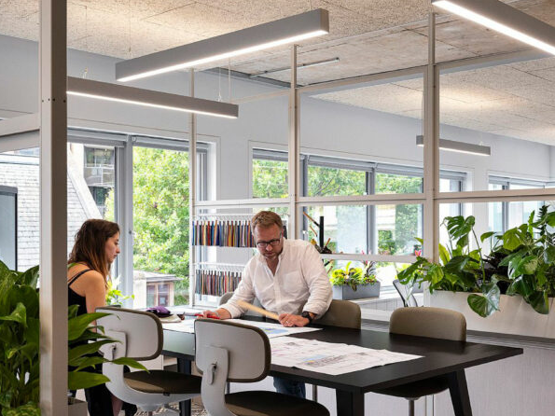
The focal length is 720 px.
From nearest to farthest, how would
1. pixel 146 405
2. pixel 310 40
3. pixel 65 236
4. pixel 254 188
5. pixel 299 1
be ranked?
pixel 65 236, pixel 146 405, pixel 299 1, pixel 310 40, pixel 254 188

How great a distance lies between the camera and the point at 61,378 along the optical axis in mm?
1457

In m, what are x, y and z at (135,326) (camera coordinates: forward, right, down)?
(2.93, -0.58, 0.49)

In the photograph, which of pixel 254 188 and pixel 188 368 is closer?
pixel 188 368

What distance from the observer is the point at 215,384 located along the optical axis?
8.65 ft

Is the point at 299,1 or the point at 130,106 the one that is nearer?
the point at 299,1

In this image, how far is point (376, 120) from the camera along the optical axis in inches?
339

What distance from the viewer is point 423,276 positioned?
12.8ft

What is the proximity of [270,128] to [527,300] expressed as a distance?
407cm

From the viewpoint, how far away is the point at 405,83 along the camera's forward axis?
7.13 m

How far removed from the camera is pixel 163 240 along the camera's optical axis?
637 cm

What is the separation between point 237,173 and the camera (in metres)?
6.80

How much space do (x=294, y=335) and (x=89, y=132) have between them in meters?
3.12

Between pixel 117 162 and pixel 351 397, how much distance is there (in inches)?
161

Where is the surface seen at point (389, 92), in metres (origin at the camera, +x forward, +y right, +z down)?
(7.52, 1.15, -1.18)

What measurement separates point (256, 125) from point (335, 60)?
50.1 inches

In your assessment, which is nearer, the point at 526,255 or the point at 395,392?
the point at 395,392

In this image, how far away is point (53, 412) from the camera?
1.45m

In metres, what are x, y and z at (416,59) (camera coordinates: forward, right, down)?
(6.13, 1.16, -1.24)

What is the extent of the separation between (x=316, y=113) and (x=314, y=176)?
0.69 m

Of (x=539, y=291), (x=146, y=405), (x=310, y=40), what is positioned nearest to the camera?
(x=146, y=405)

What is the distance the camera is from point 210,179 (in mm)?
6630

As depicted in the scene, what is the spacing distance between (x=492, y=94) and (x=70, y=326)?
22.7 ft
